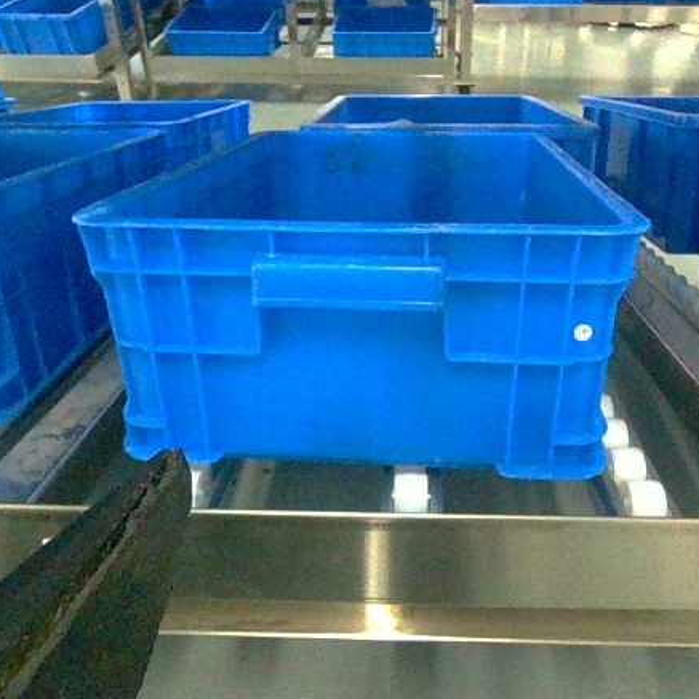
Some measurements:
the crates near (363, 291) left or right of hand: Left.
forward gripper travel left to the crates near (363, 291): 22 cm.
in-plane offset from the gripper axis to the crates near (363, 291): Left: 2 cm, then down: 8 cm.
